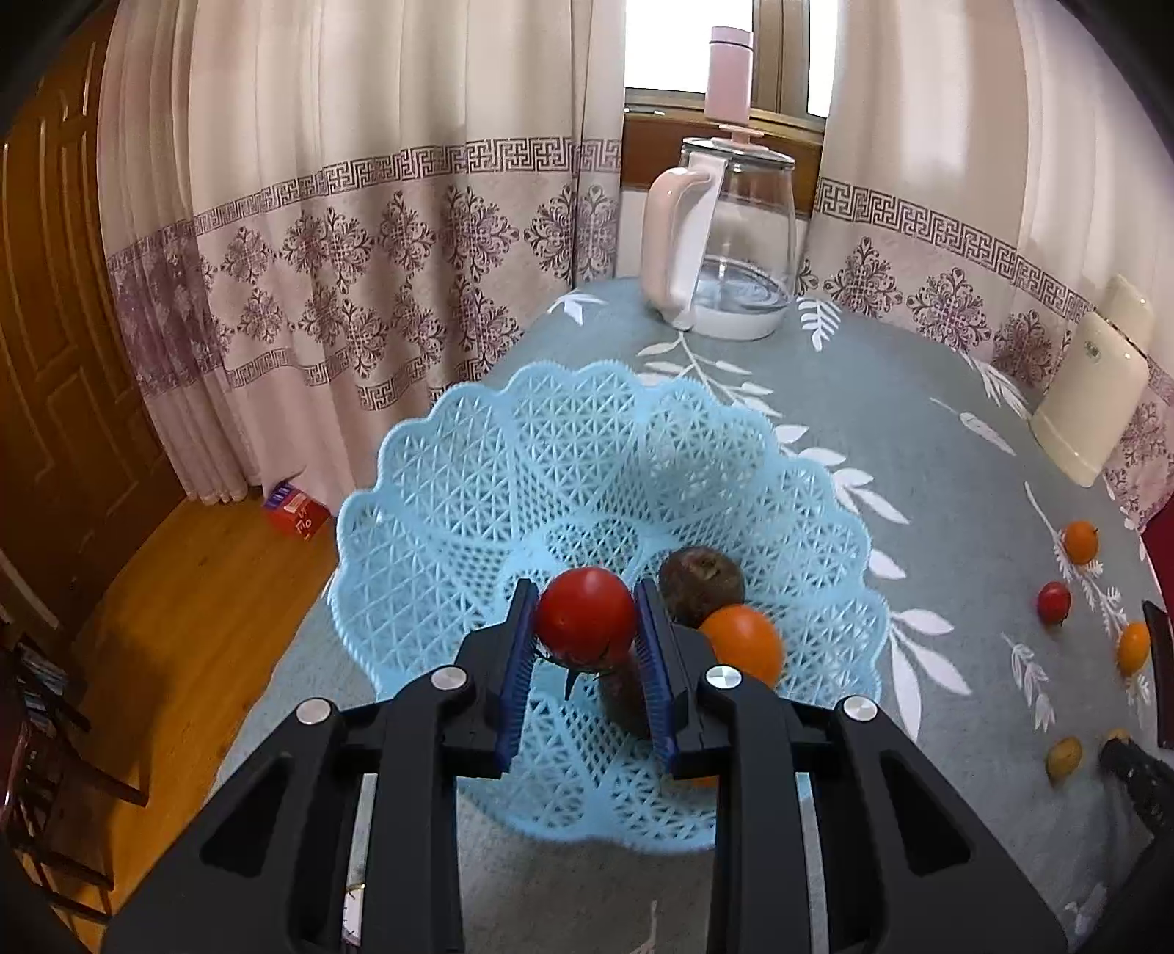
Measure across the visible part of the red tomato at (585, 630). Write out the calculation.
Actual size ≈ 2.6 cm
Edge pixels: (585, 566), (585, 667)
Size in the image = 667 − 566 = 101 px
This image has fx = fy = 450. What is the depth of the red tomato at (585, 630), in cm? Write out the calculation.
Depth = focal length × actual size / size in the image = 450 × 2.6 / 101 = 11.6 cm
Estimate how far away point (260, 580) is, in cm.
98.3
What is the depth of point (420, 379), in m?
0.799
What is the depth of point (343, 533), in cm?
13.7
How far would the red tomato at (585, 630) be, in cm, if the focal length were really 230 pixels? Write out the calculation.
Depth = focal length × actual size / size in the image = 230 × 2.6 / 101 = 5.9 cm
